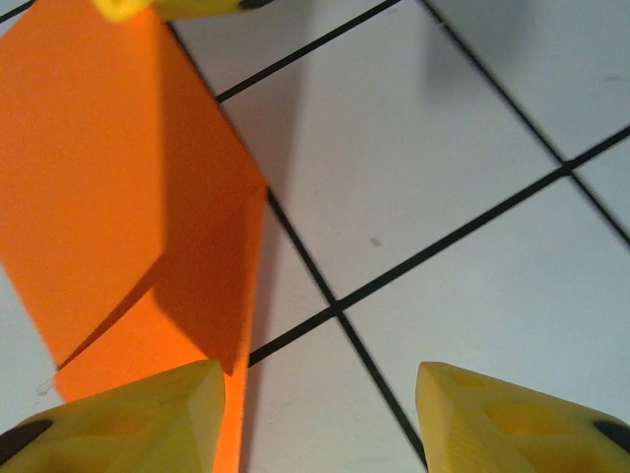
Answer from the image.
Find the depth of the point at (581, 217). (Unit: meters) 0.139m
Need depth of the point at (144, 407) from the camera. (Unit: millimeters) 71mm
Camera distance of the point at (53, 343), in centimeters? 14.8cm
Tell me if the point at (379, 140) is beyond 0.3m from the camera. nope
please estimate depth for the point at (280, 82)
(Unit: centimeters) 16.4cm
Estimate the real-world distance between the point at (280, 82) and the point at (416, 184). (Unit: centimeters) 7.2cm
